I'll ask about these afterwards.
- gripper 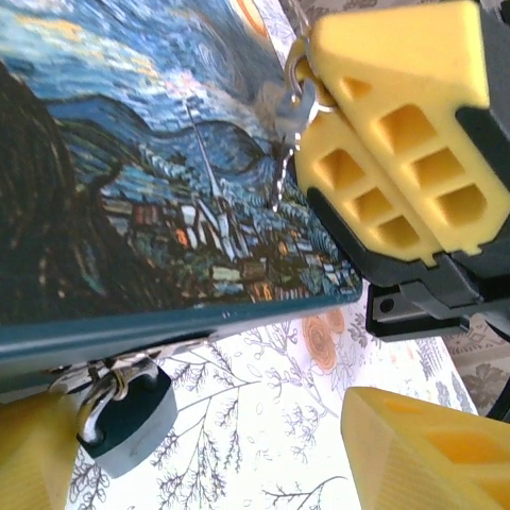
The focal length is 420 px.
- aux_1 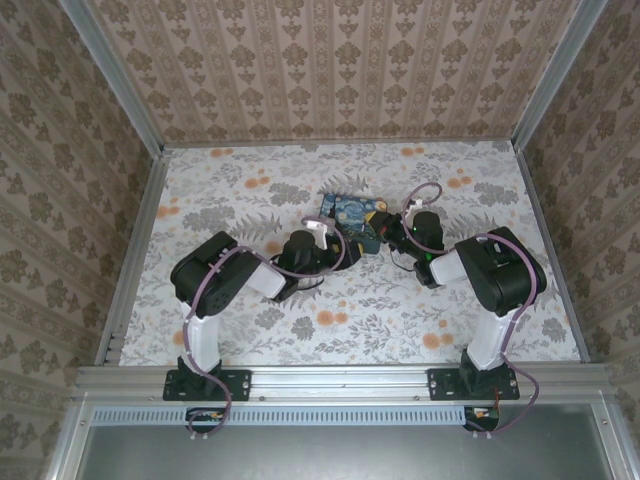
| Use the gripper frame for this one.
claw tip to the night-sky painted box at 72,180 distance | 6.2 centimetres |
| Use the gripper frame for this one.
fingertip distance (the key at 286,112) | 7.2 centimetres |
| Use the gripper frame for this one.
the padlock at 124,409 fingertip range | 2.0 centimetres |
